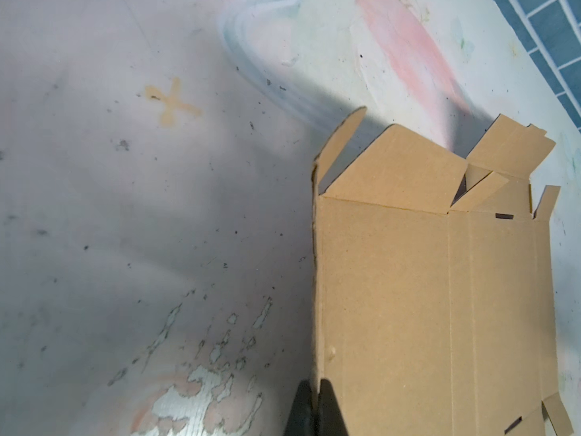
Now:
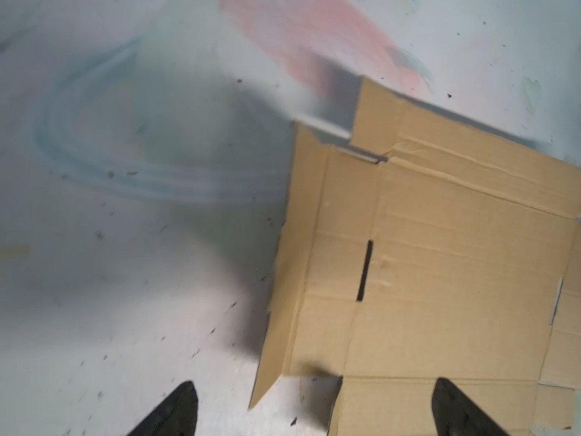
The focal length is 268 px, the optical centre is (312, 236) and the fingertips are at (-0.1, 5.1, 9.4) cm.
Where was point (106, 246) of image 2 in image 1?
[255, 137]
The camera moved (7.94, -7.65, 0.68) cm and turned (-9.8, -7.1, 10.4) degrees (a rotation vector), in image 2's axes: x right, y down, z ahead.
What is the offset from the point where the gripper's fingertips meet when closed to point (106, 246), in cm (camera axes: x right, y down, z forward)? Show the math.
In image 1: (255, 137)
Lens distortion: small
Corrected for the turn = (255, 137) rotated by (9.8, 7.1, -10.4) degrees = (264, 94)
Disparity in x = 264 - 106 = 158 px
Pixels from centre = 264 - 312 = -48 px
Depth = (focal length × move right - pixels from centre × move ahead) / disparity = (268 × 7.94 - (-48) × 0.68) / 158 = (2127.92 - (-32.64)) / 158 = 2160.56 / 158 = 13.7 cm
Right of the camera = (x - centre x) × depth / focal length = (106 - 312) × 13.7 / 268 = -10.5 cm
Down from the camera = (y - centre y) × depth / focal length = (246 - 236) × 13.7 / 268 = 0.5 cm
From the fingertips = (right, down, depth) - fingertips = (-10.5, 0.5, 13.7) - (-0.1, 5.1, 9.4) = (-10.4, -4.6, 4.3) cm
If I closed now, would that point be between the fingertips? no
